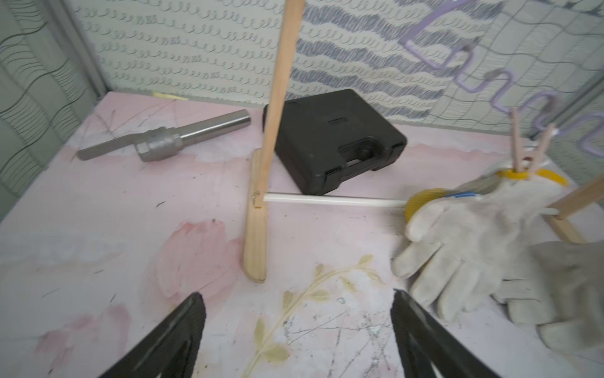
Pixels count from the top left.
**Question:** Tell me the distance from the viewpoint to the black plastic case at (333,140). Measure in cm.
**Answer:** around 36.8 cm

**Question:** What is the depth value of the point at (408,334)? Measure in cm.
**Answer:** around 8.2 cm

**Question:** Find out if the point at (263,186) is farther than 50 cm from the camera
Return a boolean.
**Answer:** false

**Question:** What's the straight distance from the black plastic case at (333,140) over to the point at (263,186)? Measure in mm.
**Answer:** around 154 mm

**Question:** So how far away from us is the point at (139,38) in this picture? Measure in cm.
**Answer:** around 40.9 cm

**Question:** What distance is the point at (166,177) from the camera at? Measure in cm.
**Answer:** around 34.4 cm

